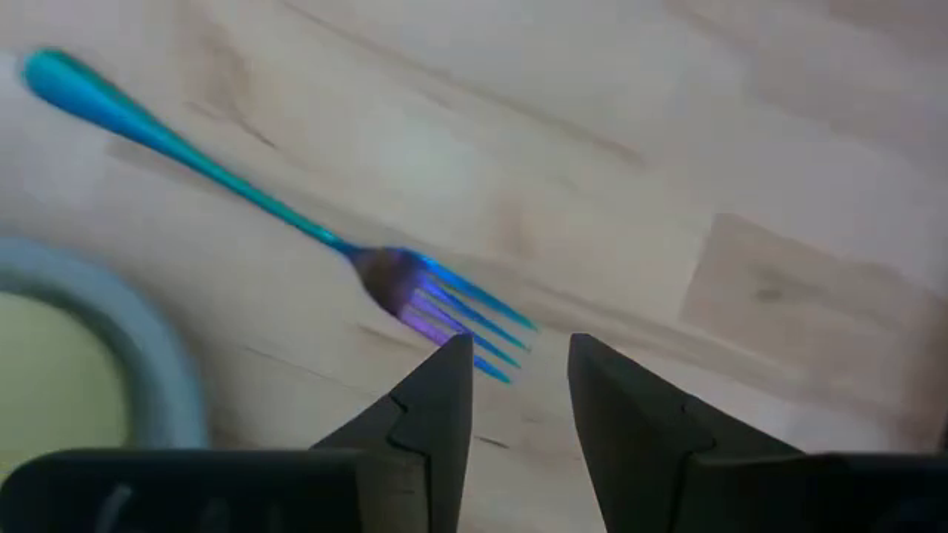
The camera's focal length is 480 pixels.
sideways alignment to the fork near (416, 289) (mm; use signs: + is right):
-32
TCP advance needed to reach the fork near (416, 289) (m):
0.067
